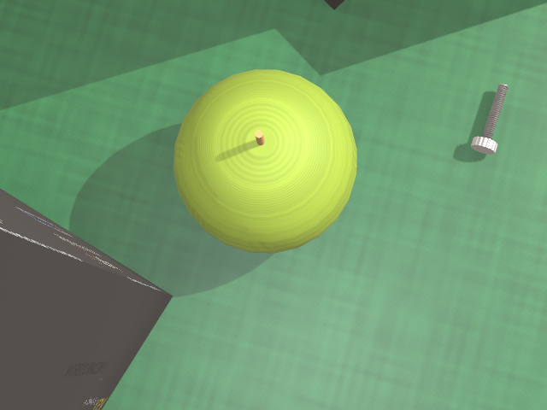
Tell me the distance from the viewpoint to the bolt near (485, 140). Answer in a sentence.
The photo places the bolt near (485, 140) at a depth of 32.5 centimeters.
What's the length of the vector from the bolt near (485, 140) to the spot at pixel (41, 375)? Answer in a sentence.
The vector from the bolt near (485, 140) to the spot at pixel (41, 375) has a length of 18.9 centimeters.
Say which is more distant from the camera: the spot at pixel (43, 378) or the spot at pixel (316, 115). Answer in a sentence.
Seen from the camera, of the spot at pixel (43, 378) and the spot at pixel (316, 115) the further one is the spot at pixel (316, 115).
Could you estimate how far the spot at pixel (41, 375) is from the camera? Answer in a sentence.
The spot at pixel (41, 375) appears at a camera distance of 21.8 centimeters.
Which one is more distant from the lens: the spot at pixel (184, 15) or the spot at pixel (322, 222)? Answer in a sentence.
Of the two, the spot at pixel (184, 15) and the spot at pixel (322, 222), the farther is the spot at pixel (184, 15).
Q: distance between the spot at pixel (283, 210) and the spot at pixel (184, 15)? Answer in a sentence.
Taking depth into account, the spot at pixel (283, 210) and the spot at pixel (184, 15) are 11.2 centimeters apart.
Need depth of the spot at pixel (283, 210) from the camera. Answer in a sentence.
The camera is separated from the spot at pixel (283, 210) by 27.9 centimeters.
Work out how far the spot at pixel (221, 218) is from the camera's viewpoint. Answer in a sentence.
The camera is separated from the spot at pixel (221, 218) by 28.4 centimeters.
